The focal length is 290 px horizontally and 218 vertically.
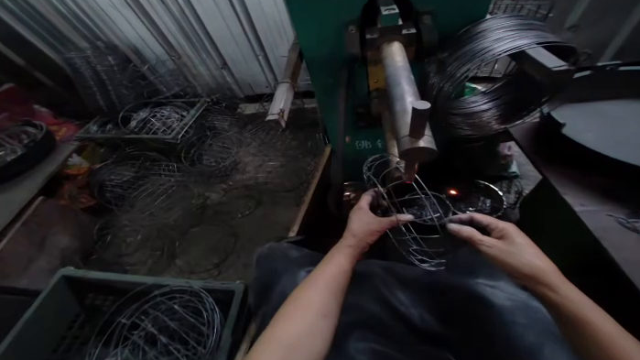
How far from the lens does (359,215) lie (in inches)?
19.88

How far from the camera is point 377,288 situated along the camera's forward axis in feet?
1.828

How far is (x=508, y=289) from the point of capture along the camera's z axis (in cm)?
48.4

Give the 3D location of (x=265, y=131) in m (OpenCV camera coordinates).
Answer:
(-0.265, -0.311, 1.360)

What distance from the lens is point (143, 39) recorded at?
3.762 ft

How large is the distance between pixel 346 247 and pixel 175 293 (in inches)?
22.53

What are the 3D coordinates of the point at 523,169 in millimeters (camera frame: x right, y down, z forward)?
(832, -67, 1257)

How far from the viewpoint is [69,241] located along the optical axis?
1.252m

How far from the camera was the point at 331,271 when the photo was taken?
0.437 meters

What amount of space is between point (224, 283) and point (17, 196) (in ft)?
3.295

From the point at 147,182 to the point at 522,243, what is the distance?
1.349m

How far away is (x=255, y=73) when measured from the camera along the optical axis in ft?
4.356

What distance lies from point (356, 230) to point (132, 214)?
1162 millimetres

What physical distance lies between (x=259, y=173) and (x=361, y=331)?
3.202ft

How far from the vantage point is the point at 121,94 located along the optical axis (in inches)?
48.97

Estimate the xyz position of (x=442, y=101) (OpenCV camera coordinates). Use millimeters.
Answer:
(215, -183, 497)

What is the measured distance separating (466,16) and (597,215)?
54.1 cm

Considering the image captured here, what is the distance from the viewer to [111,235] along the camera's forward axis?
4.150 ft
